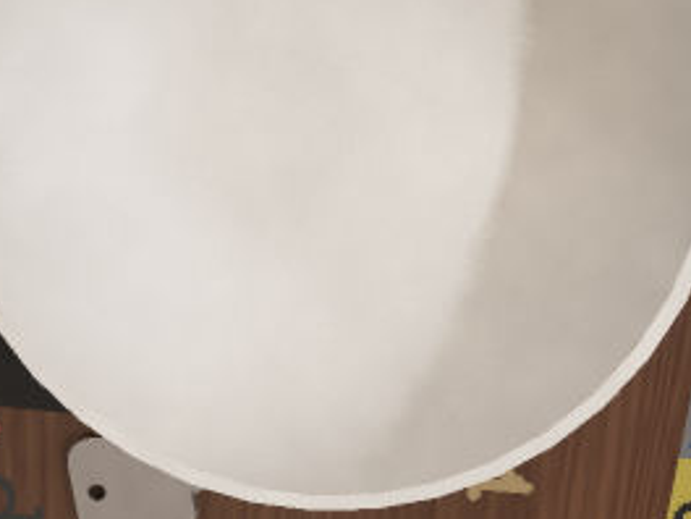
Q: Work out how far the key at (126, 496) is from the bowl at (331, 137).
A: It comes to 9.1 cm.
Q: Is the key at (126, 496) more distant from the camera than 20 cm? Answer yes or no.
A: yes
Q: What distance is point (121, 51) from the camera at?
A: 21.3 cm, roughly.
